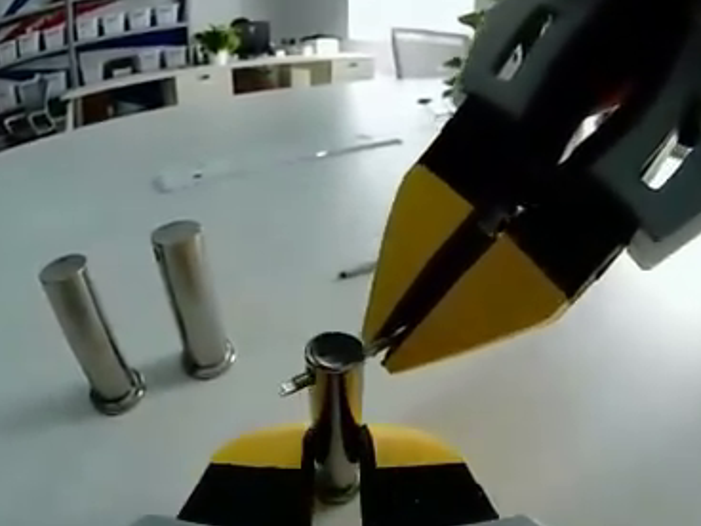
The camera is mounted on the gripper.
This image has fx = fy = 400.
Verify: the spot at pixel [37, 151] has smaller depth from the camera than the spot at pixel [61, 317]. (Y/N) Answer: N
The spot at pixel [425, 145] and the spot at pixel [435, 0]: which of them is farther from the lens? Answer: the spot at pixel [435, 0]
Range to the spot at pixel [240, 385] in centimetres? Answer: Depth: 16.1 centimetres.
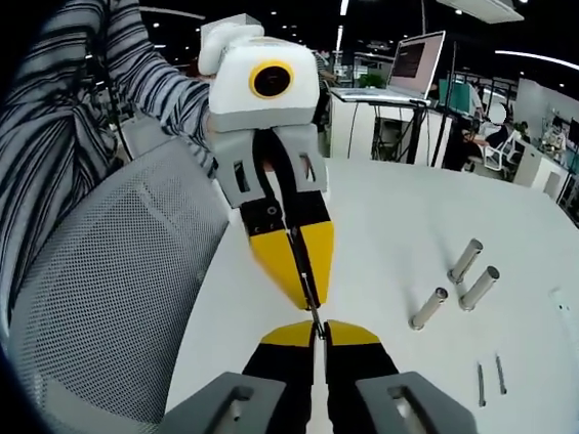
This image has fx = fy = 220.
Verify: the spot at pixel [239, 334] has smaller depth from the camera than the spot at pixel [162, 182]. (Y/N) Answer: Y
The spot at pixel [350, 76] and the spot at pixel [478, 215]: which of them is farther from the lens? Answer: the spot at pixel [350, 76]
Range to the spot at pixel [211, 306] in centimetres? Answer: Depth: 22.2 centimetres.
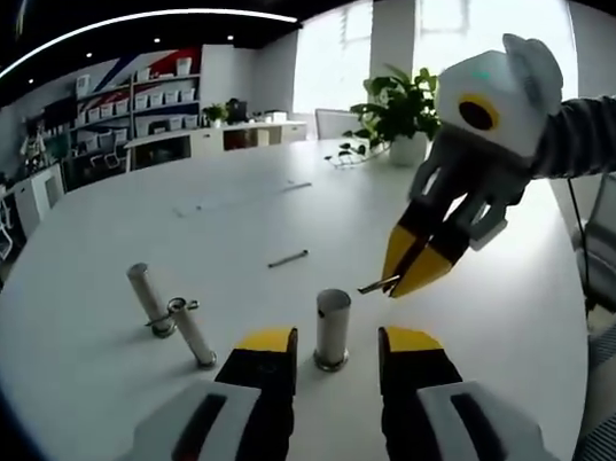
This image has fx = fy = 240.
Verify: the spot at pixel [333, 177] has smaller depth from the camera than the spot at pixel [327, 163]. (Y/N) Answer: Y
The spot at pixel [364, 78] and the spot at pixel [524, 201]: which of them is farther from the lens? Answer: the spot at pixel [364, 78]
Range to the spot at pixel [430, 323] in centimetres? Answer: Depth: 18.9 centimetres.
